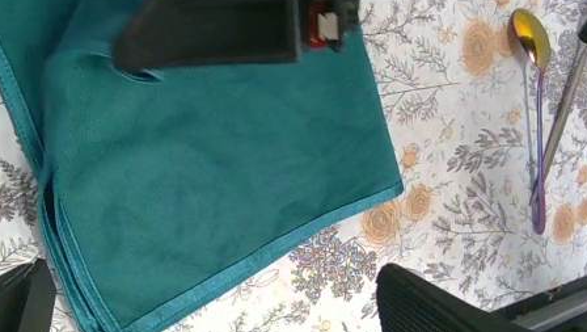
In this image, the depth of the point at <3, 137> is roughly 26.8 centimetres.
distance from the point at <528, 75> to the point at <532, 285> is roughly 20.1 centimetres
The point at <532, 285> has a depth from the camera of 57.4 centimetres.
